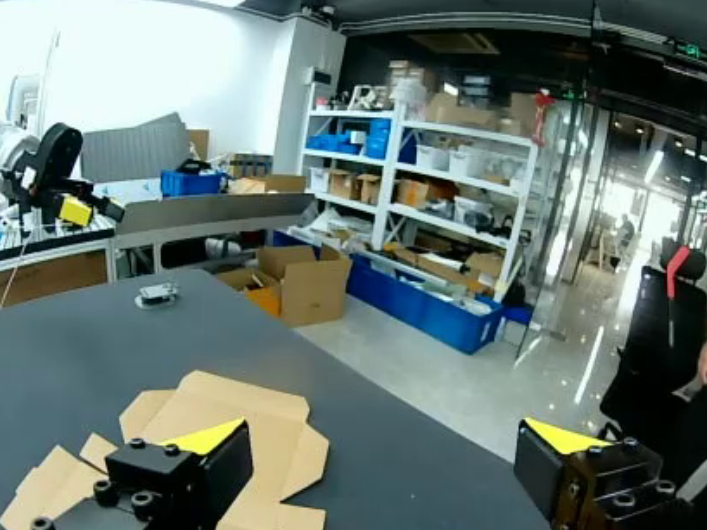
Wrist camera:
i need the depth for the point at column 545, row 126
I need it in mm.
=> 2042 millimetres
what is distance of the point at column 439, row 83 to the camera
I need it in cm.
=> 297.6 centimetres
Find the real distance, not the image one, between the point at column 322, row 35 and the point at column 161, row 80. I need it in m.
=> 1.777 metres
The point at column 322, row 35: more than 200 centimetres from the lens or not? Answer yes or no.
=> Yes
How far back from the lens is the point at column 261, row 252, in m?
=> 2.296 metres
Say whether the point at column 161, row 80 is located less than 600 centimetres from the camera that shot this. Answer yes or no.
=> Yes
